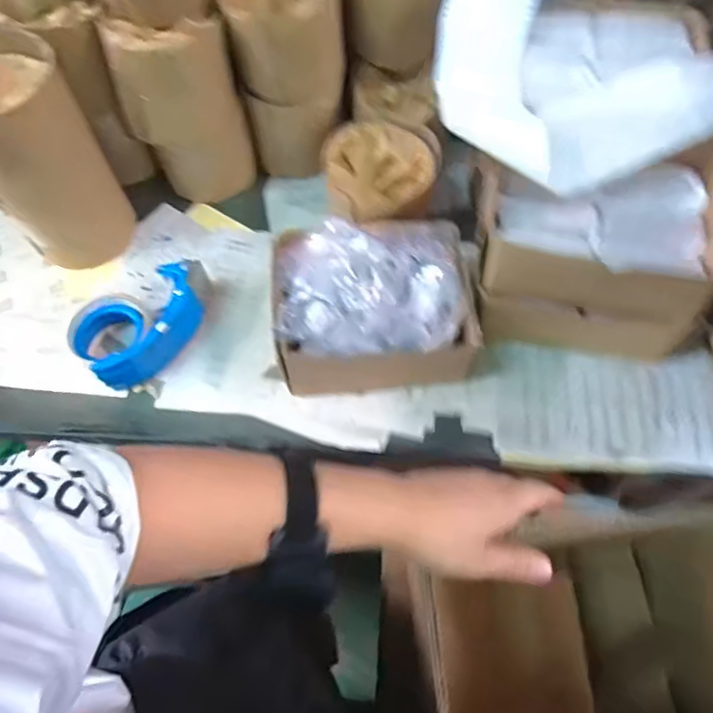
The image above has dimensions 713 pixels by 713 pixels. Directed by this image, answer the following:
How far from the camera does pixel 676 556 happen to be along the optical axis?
0.596m

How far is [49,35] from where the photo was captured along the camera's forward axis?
507 millimetres

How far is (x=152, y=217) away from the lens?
2.255 feet

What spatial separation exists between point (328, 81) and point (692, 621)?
674 mm

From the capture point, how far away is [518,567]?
38.2 cm

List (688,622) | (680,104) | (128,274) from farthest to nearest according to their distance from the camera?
(128,274) → (688,622) → (680,104)

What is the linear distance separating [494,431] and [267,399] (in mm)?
235

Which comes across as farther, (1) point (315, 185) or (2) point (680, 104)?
(1) point (315, 185)

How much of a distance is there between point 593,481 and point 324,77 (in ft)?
2.224

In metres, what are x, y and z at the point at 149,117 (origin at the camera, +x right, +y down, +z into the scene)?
(-0.216, -0.250, 0.581)

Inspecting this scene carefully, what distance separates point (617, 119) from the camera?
0.501 m

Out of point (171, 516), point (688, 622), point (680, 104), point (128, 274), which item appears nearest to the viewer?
point (171, 516)

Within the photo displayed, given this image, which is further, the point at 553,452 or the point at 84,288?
the point at 84,288

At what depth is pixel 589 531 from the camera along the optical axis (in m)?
0.559

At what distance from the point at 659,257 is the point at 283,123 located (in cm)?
41.3

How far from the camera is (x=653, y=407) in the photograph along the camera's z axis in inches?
22.08

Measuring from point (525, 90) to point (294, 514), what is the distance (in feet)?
1.449

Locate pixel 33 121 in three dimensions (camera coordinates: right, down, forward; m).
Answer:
(-0.289, -0.210, 0.498)

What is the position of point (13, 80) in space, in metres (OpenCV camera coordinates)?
(-0.318, -0.256, 0.516)

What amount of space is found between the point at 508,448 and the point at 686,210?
27.4 cm

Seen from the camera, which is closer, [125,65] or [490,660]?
[125,65]

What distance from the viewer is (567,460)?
1.798 ft

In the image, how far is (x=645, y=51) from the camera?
52.9 cm
